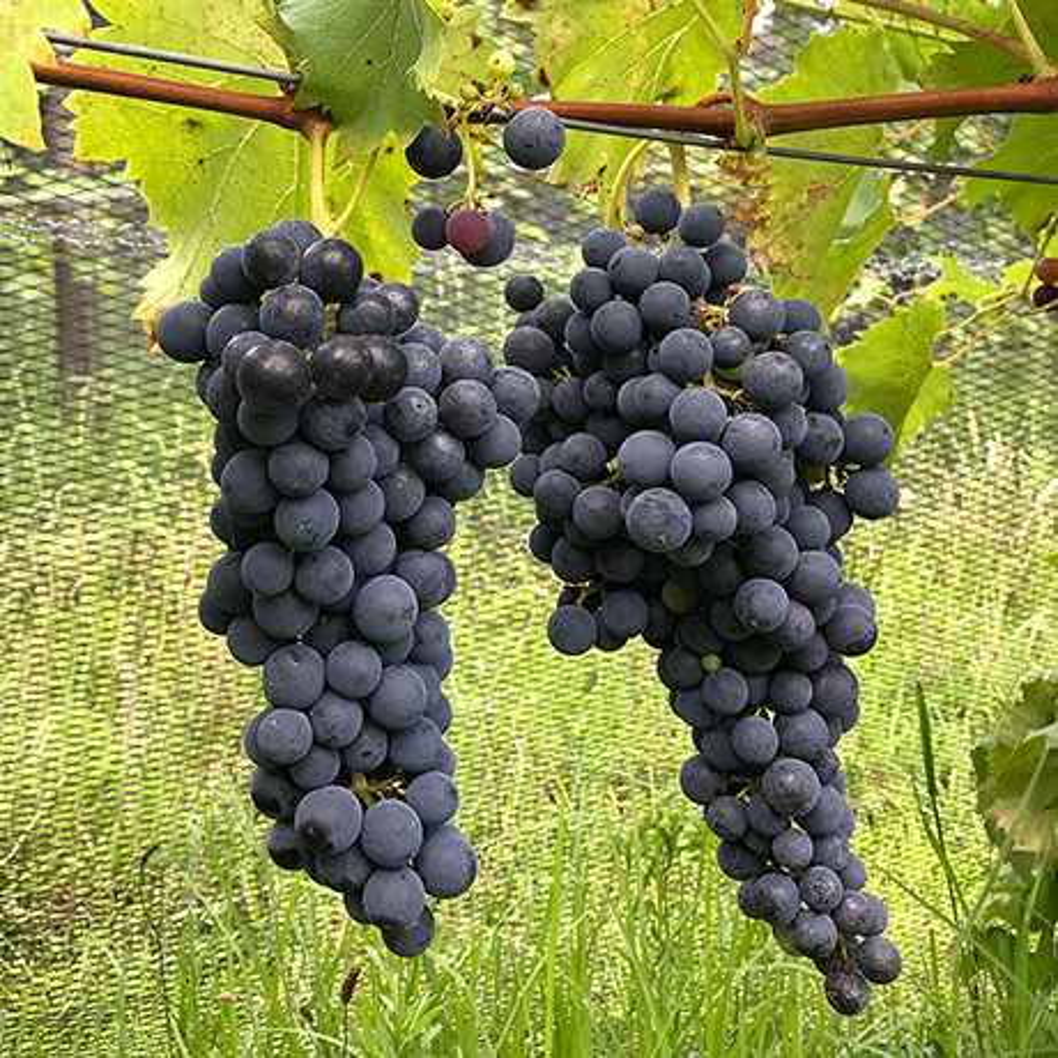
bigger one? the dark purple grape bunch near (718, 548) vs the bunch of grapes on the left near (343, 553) Larger one: the dark purple grape bunch.
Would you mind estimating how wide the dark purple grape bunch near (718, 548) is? I'd put it at 90 millimetres.
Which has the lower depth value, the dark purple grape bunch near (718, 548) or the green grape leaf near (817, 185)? The dark purple grape bunch.
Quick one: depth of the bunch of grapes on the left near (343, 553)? That's 403 millimetres.
